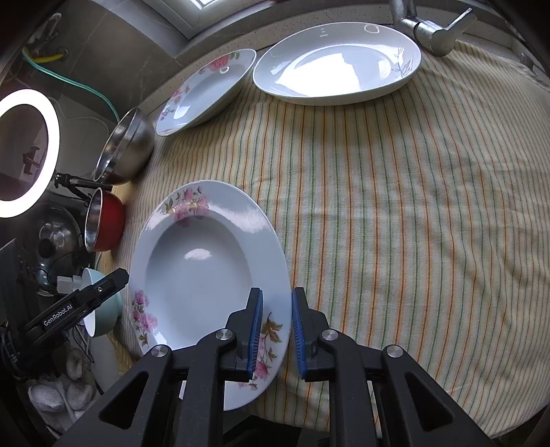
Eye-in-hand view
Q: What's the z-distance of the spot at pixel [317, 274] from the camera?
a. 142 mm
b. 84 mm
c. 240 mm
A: a
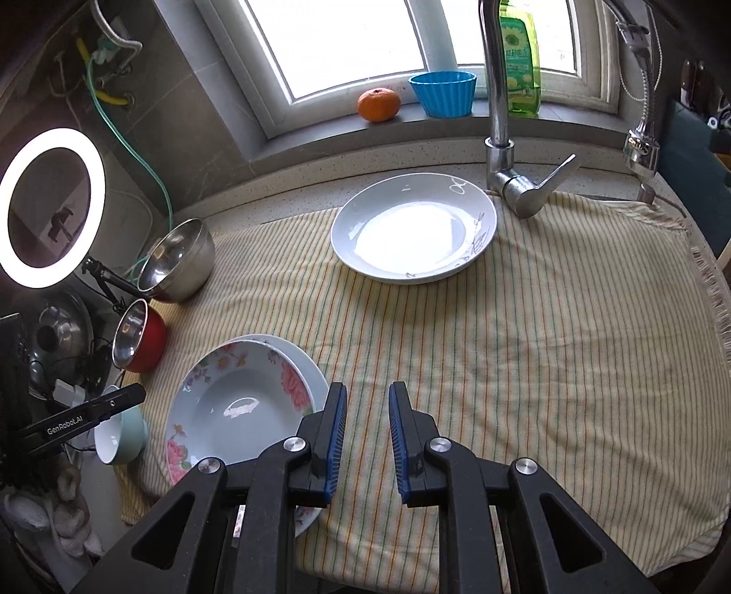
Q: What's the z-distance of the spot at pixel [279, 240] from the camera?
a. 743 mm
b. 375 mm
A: b
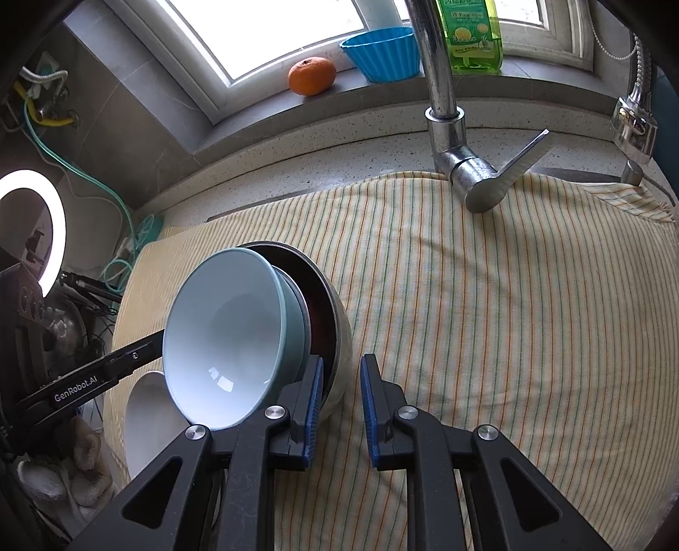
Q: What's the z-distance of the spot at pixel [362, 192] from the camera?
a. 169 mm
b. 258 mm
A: b
